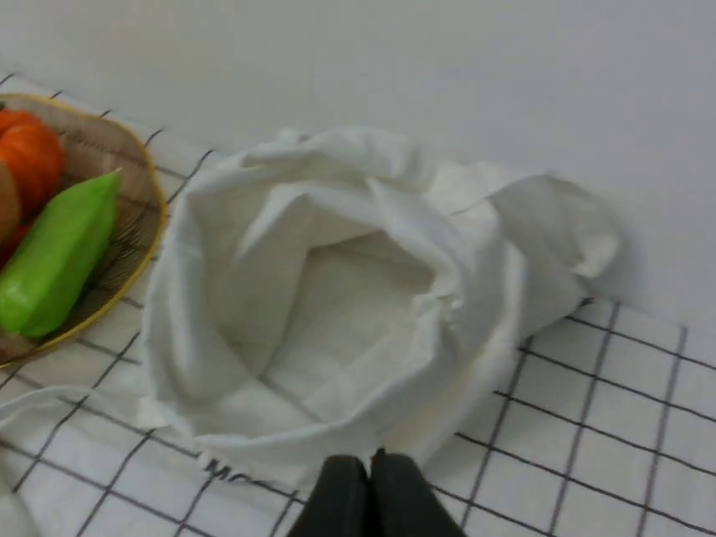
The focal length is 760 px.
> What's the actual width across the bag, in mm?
207 millimetres
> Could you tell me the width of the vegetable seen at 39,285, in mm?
43 millimetres
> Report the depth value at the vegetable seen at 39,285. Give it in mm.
450 millimetres
